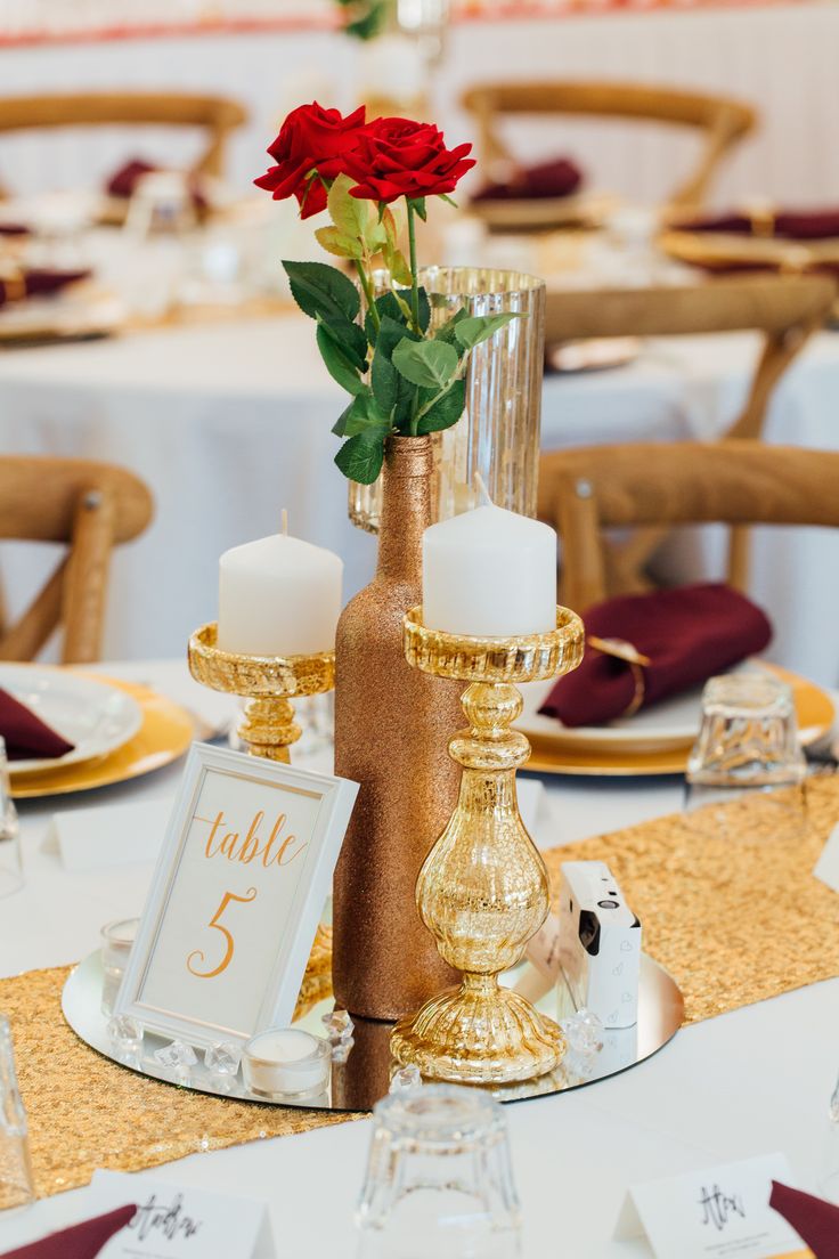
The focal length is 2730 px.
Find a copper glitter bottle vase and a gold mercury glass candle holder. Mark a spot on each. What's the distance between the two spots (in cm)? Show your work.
Copper glitter bottle vase: at (392, 764), depth ~ 143.7 cm
Gold mercury glass candle holder: at (485, 866), depth ~ 138.1 cm
Gap across the image ~ 6.7 cm
Depth gap = 143.7 - 138.1 = 5.6 cm
Total distance = sqrt(gap across the image**2 + depth gap**2) = sqrt(6.7**2 + 5.6**2) = 8.7 cm
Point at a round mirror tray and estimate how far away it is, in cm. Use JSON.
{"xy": [374, 1042], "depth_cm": 144.1}
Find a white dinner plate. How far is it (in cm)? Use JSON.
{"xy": [627, 730], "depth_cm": 189.7}
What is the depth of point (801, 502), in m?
2.528
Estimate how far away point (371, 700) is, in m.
1.432
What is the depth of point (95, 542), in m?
2.437
